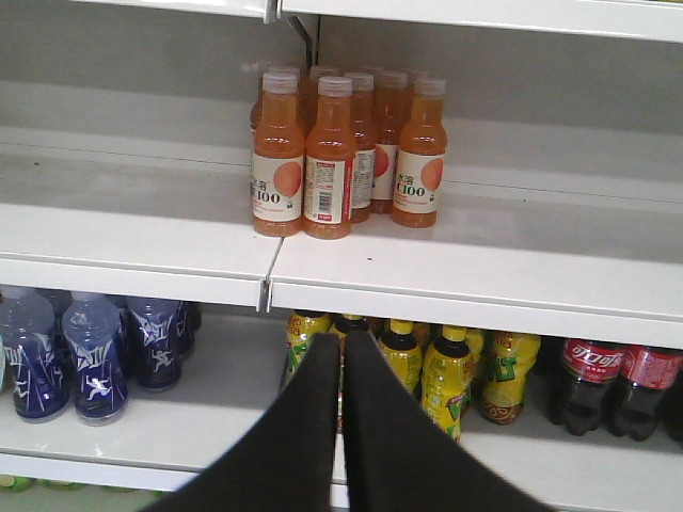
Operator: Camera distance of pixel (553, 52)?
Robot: Approx. 78.1 cm
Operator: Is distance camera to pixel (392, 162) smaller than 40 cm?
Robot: No
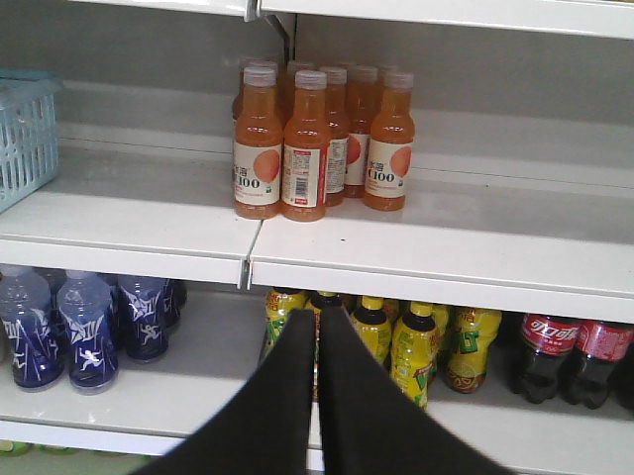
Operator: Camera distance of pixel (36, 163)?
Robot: Approx. 69.5 cm
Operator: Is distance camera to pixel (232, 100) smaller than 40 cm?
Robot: No
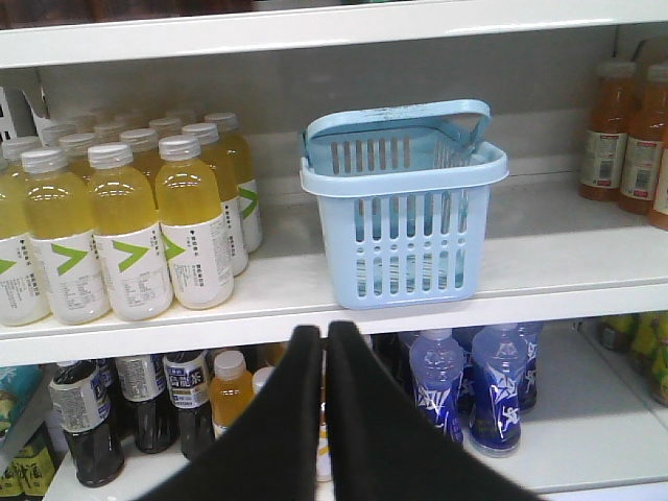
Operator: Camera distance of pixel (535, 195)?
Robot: Approx. 82.0 cm
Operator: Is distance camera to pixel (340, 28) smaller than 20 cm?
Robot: No
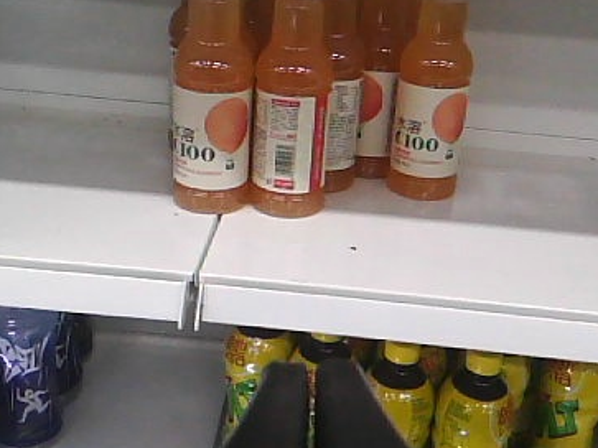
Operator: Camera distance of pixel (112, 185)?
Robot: Approx. 72.3 cm
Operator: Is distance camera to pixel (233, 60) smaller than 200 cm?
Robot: Yes
